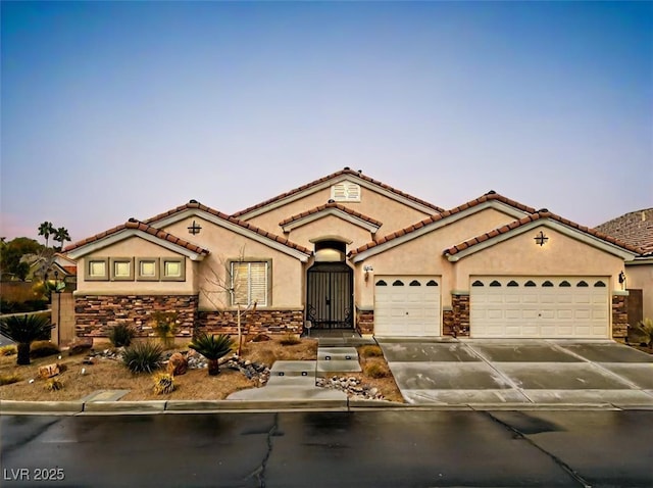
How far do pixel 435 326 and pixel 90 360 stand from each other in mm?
11327

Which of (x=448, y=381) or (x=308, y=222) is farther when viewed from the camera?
(x=308, y=222)

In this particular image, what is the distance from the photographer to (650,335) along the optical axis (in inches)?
535

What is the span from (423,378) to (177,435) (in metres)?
5.98

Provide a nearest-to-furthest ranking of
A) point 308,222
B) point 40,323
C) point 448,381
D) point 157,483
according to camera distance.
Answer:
point 157,483, point 448,381, point 40,323, point 308,222

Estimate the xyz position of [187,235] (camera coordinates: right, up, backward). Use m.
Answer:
(-5.34, 0.33, -15.66)

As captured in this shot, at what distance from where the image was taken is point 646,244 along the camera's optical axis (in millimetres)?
17172

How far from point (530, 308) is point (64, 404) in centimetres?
1416

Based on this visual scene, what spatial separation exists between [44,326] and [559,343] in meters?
16.5

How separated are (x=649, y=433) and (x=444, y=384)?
3910 mm

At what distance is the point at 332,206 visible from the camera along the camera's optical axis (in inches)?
712

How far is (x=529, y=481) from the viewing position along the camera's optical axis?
5695 mm

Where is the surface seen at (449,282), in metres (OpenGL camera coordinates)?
(4.56, -1.42, -15.12)

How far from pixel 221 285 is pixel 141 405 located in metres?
6.77

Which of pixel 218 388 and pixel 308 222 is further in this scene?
pixel 308 222

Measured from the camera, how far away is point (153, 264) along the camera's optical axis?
14.2 meters

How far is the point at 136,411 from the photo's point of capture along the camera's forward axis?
8.49 meters

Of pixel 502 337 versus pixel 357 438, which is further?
pixel 502 337

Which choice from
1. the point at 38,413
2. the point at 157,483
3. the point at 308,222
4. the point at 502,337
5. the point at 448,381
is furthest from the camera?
the point at 308,222

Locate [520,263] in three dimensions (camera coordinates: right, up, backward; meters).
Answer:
(6.98, -0.71, -14.66)

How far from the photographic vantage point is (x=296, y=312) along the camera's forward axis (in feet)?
49.9

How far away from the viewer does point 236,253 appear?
1538 cm

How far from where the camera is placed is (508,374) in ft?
35.0
